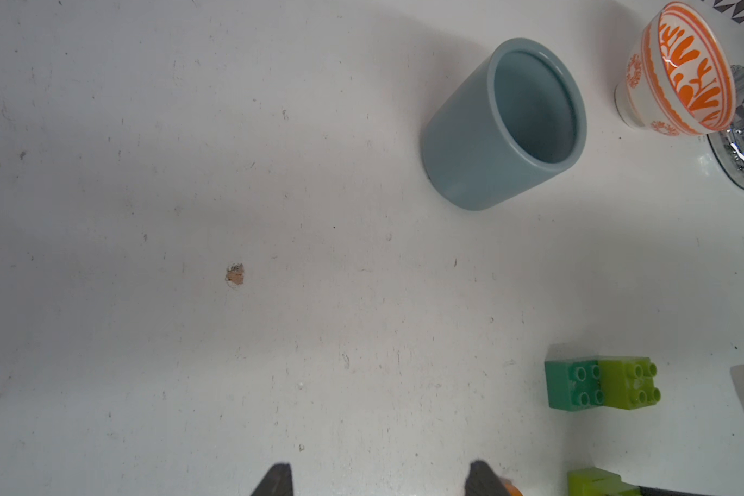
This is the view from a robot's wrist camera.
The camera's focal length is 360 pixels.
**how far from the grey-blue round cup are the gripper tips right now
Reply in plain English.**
That's about 17.2 cm.

